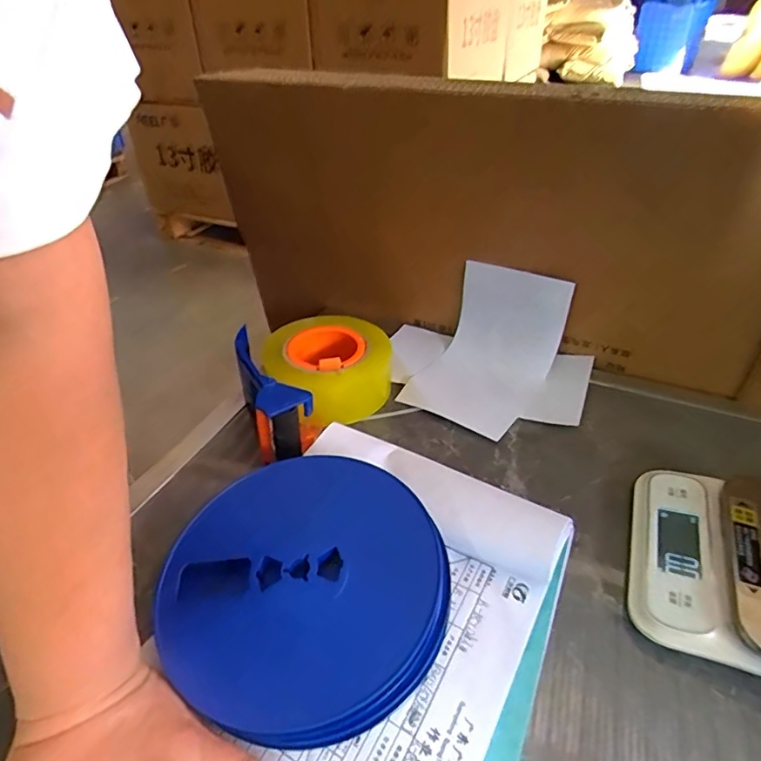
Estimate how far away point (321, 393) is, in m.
0.46
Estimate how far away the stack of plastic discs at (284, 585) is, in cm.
33.5
